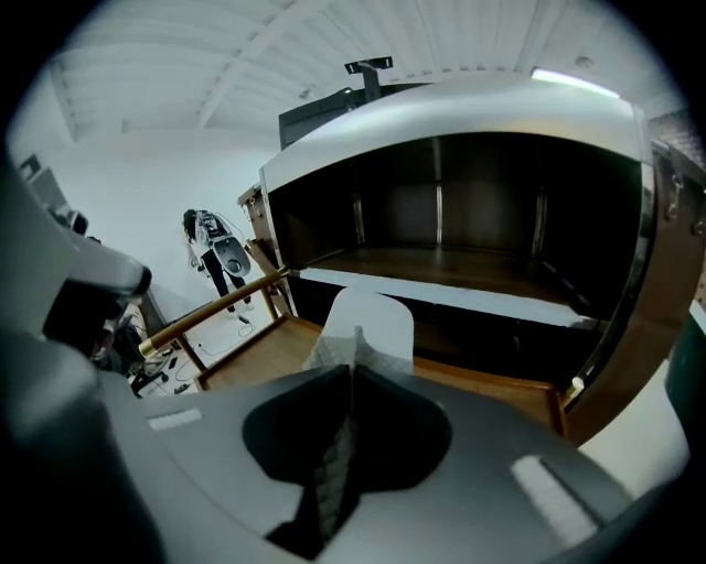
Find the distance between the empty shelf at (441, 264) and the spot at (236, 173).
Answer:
About 330 cm
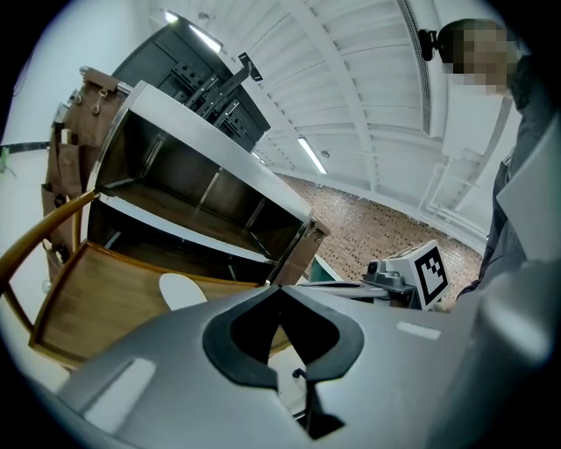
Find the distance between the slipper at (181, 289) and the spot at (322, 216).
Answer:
About 353 cm
